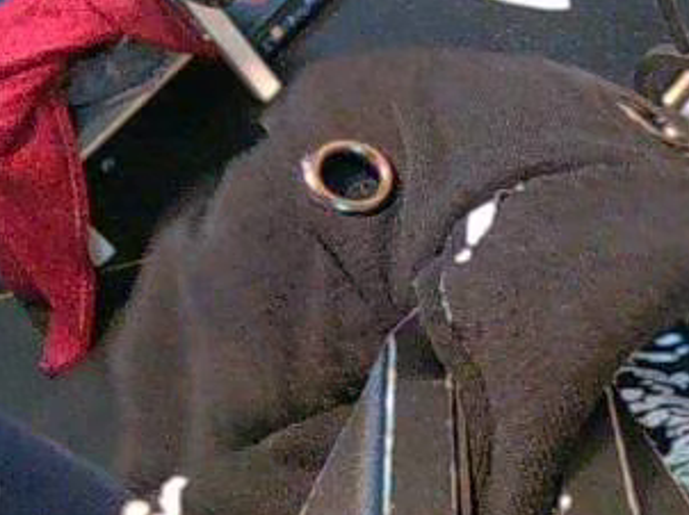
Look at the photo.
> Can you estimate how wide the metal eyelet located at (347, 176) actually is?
Approximately 1.2 cm.
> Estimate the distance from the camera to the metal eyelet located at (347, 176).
Approximately 12.3 cm.
